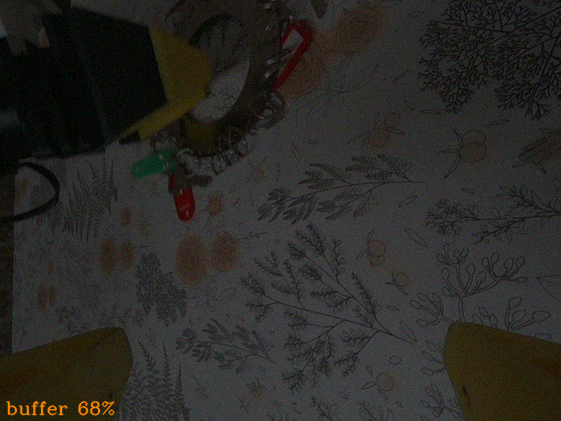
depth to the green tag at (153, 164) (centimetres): 30.3
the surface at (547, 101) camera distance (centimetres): 14.1
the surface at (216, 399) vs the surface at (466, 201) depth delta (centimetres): 9.9
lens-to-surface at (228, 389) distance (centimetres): 24.9
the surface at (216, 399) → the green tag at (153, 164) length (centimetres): 20.0
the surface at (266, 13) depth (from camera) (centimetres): 23.7
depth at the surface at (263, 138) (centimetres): 23.9
